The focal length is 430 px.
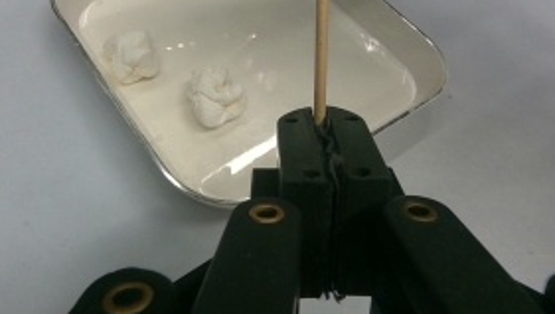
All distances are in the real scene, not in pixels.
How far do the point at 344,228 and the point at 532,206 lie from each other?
15.7 cm

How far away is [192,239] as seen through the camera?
0.159m

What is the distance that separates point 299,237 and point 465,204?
14.6 centimetres

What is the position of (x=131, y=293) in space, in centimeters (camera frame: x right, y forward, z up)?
(-2.0, 6.0, -1.9)

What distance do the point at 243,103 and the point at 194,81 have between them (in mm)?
24

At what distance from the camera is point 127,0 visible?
0.217m

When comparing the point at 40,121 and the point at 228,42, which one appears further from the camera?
the point at 228,42

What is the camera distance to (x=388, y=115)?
0.208 meters

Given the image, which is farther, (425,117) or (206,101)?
(425,117)

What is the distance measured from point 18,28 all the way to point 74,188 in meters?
0.093

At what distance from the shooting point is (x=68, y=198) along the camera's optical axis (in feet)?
0.522

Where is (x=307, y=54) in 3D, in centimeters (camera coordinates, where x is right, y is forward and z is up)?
(1.5, 22.0, 5.3)

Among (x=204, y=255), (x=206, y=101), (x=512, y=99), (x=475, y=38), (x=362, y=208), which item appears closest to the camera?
(x=362, y=208)

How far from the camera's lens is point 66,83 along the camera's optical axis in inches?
7.33

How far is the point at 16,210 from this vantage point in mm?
154

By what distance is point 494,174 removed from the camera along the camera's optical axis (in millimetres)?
201

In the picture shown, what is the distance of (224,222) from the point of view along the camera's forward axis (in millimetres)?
165

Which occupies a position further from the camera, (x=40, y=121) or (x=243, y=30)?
(x=243, y=30)

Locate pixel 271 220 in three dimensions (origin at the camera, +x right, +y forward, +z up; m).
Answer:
(-0.001, 0.071, -0.010)

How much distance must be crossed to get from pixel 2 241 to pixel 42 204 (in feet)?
0.056

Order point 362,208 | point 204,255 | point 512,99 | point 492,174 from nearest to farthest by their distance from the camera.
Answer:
point 362,208 → point 204,255 → point 492,174 → point 512,99

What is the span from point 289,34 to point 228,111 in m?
0.069

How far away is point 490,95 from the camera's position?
0.230 m
